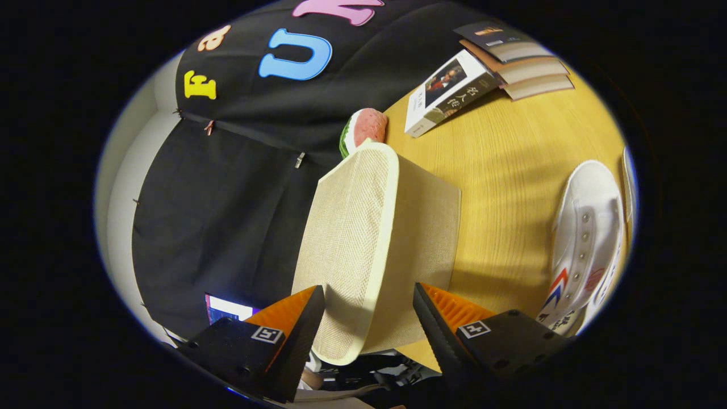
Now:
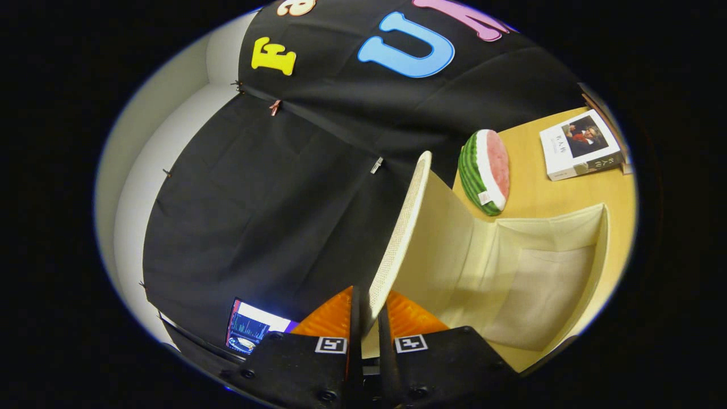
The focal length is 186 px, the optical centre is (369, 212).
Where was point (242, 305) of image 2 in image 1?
[211, 299]
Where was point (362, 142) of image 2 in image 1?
[284, 143]
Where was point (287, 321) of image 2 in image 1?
[250, 309]
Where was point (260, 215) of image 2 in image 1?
[212, 221]
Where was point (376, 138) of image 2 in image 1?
[295, 137]
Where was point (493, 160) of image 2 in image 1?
[358, 134]
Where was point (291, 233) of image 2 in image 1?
[237, 232]
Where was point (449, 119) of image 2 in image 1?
[345, 107]
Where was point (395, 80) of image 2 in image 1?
[293, 86]
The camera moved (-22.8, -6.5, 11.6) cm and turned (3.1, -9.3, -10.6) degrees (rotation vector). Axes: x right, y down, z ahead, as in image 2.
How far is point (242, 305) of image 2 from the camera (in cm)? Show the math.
Same point in image 1: (211, 299)
Lens distortion: too large to triangulate
Depth by eye ≈ 54.5 cm
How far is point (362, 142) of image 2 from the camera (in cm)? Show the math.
Same point in image 1: (284, 143)
Lens distortion: too large to triangulate
Depth by eye ≈ 97.2 cm
